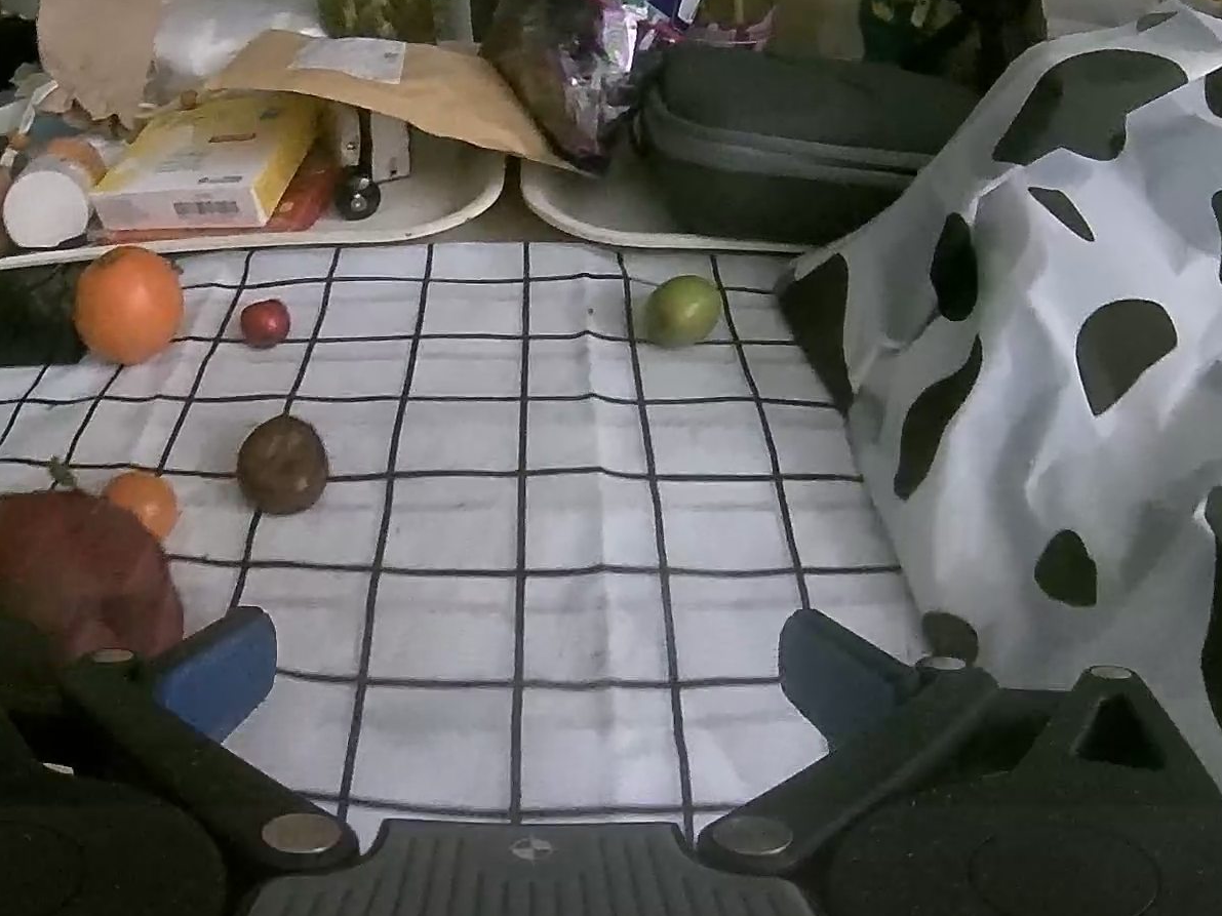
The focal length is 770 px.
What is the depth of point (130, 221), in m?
0.37
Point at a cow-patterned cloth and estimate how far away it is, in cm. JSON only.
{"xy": [1090, 351], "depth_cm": 21.4}
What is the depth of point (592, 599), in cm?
23.4
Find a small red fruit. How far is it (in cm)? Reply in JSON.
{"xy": [263, 323], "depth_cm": 31.3}
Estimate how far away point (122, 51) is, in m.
0.38
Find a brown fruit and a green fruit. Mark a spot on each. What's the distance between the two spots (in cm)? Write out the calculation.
Brown fruit: pixel (280, 458), depth ~ 25.1 cm
Green fruit: pixel (684, 310), depth ~ 30.5 cm
Gap in the image plane ~ 15.8 cm
Depth gap = 30.5 - 25.1 = 5.4 cm
Straight-line distance = sqrt(gap in the image plane**2 + depth gap**2) = sqrt(15.8**2 + 5.4**2) = 16.7 cm
